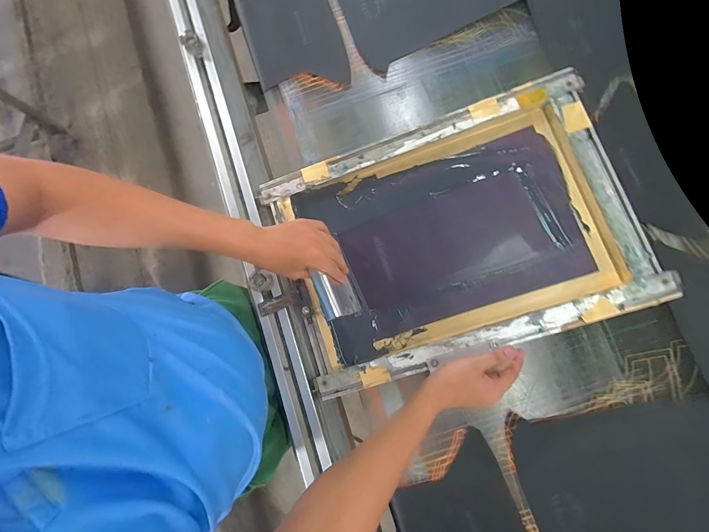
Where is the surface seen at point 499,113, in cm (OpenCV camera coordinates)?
(23.9, -25.2, 54.5)

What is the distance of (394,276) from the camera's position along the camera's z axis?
0.583 metres

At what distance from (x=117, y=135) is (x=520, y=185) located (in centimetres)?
169.6

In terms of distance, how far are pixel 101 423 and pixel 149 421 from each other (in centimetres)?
4.0

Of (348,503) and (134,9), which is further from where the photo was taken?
(134,9)

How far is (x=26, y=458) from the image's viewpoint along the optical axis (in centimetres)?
16.2

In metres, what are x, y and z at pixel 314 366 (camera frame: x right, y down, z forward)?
(-0.069, 0.171, 0.566)

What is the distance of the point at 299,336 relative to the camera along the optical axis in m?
0.574

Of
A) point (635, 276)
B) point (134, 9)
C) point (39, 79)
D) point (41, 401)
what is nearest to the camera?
point (41, 401)

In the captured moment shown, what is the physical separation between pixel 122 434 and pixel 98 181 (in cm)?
26.7

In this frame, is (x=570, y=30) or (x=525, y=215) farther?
(x=570, y=30)

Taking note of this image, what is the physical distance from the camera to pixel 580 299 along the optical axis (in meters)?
0.501

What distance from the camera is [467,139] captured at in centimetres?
58.1

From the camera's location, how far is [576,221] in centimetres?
53.6

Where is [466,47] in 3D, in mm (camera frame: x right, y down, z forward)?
(217, -424, 641)

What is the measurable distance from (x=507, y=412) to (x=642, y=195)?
1.448 ft

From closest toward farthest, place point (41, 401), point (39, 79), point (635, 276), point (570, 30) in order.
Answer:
point (41, 401), point (635, 276), point (570, 30), point (39, 79)

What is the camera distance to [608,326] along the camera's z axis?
0.557m

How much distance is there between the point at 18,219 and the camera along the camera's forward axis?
0.308 meters

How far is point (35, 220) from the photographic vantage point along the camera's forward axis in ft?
1.037

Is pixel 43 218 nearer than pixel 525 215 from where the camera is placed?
Yes

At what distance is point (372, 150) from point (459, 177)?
0.521 ft

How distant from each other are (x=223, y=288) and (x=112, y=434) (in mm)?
394
